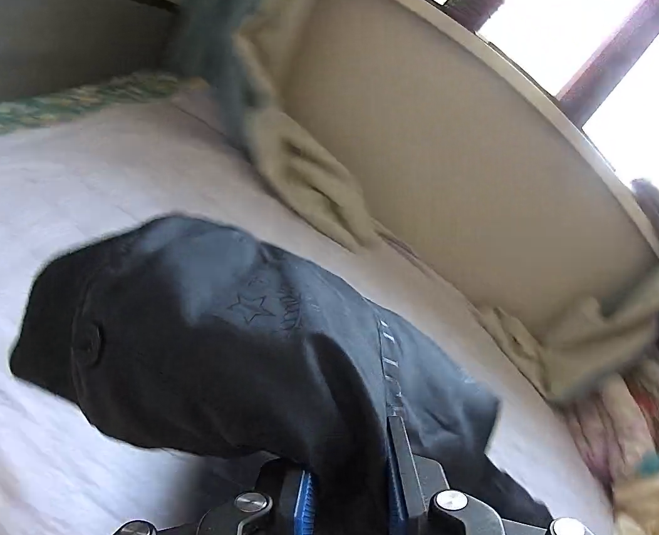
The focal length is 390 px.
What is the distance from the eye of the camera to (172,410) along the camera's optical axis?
0.287ft

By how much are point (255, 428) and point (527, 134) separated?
2.987ft

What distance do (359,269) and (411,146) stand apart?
0.342 meters

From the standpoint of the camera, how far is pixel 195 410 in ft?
0.286

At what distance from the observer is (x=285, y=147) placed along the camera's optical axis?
76.7 cm

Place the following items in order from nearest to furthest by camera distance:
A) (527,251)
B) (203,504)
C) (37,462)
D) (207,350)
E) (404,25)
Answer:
(207,350), (37,462), (203,504), (404,25), (527,251)

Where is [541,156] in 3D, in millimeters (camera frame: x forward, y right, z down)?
(793, 489, -281)

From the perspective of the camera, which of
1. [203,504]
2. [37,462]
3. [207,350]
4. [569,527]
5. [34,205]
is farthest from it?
[34,205]

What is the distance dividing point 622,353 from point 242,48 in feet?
3.612

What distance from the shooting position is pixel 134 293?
0.305 feet

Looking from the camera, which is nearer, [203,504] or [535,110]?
[203,504]

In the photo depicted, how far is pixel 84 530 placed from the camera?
0.163 meters

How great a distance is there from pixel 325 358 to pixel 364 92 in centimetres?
82.9

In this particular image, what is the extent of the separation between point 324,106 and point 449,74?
288mm

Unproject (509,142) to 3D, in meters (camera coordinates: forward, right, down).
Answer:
(0.798, 0.406, -0.303)

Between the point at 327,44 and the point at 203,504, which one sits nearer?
the point at 203,504

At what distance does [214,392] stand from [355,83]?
2.768 ft

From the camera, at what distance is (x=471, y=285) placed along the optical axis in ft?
3.179

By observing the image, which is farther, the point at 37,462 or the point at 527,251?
the point at 527,251

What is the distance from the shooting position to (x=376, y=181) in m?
0.895

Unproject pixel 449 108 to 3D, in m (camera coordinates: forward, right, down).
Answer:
(0.793, 0.260, -0.366)

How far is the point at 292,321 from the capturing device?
0.098 m

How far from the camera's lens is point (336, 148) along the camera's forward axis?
0.870 meters
